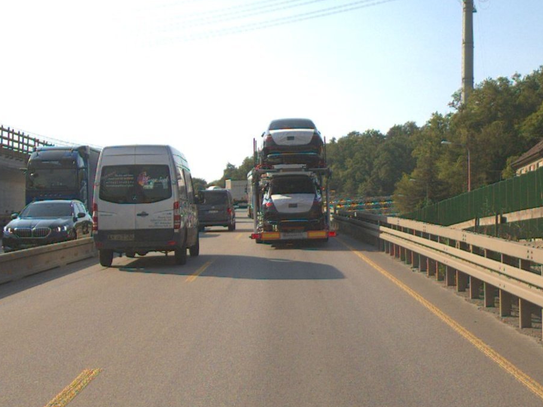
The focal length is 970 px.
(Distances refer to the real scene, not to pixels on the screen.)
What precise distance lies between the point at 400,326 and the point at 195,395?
4.28 metres

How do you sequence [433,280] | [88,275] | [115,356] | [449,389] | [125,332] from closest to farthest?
[449,389] → [115,356] → [125,332] → [433,280] → [88,275]

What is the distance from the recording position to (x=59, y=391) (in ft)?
25.2

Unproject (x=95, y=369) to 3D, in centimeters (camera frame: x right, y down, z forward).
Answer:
(-156, 140, 865)

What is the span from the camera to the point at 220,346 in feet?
32.8

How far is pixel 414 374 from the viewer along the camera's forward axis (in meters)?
8.23

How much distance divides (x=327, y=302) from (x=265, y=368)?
5368 millimetres

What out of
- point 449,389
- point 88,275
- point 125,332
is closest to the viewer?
point 449,389

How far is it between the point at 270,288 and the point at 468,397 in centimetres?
888

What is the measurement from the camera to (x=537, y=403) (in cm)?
713

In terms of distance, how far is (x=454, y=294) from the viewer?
1471cm

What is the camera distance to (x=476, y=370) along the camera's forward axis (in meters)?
8.50

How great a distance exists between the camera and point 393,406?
701 centimetres

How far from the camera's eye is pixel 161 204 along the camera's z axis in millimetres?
20731

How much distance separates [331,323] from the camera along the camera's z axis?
11.5 m

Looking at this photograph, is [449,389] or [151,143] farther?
[151,143]

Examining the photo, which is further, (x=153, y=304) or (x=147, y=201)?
(x=147, y=201)

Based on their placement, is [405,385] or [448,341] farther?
[448,341]

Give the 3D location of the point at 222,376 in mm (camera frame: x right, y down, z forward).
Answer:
(-415, 1400, 8249)

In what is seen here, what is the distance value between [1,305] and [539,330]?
7736mm

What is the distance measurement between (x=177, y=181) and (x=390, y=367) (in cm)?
1301

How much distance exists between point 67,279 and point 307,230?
12252mm

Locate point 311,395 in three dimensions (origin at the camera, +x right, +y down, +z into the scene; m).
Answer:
(0.31, 1.40, 7.40)
